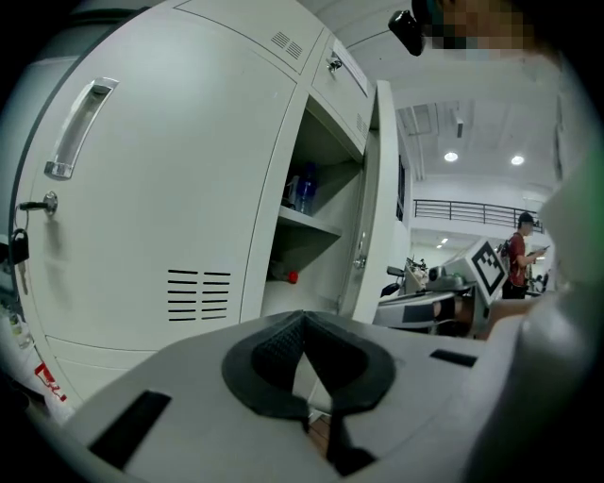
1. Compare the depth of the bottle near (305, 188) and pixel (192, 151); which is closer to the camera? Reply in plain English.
Depth-wise, of the bottle near (305, 188) and pixel (192, 151), the nearer is pixel (192, 151).
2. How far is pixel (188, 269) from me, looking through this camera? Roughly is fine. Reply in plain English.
Pixel (188, 269) is at a depth of 12 cm.
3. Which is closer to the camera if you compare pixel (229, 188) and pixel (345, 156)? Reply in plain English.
Weighing pixel (229, 188) against pixel (345, 156) for camera distance, the nearer is pixel (229, 188).
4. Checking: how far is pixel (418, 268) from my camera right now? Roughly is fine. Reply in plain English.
The distance between the lens and pixel (418, 268) is 431 cm.
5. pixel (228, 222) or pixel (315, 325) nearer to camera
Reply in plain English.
Of pixel (228, 222) and pixel (315, 325), the camera is closer to pixel (315, 325).
